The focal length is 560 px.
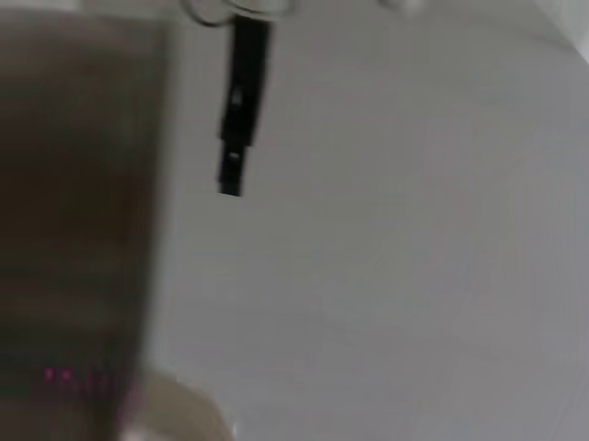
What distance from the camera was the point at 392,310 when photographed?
0.51 m

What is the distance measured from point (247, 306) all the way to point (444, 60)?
27.7cm

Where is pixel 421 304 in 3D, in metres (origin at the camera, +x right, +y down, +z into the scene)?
(0.111, 0.076, 0.515)

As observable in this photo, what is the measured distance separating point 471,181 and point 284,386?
0.827 feet

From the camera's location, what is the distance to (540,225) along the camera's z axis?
1.703 feet

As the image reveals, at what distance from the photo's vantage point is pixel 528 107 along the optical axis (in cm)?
50.4

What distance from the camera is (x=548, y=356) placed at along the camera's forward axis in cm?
53.6

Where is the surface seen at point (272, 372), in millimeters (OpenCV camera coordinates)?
(-25, 137, 506)

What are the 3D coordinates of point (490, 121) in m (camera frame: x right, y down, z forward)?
(0.170, -0.090, 0.501)

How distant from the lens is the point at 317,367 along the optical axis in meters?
0.51

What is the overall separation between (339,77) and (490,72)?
0.14 m

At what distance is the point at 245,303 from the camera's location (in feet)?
1.62

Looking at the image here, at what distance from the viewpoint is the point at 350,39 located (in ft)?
1.55

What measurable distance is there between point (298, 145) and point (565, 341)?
12.45 inches

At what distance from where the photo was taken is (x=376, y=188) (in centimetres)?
49.6

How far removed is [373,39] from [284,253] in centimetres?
19.9

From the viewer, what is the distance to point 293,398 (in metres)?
0.51

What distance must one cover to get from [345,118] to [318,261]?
12.8 cm
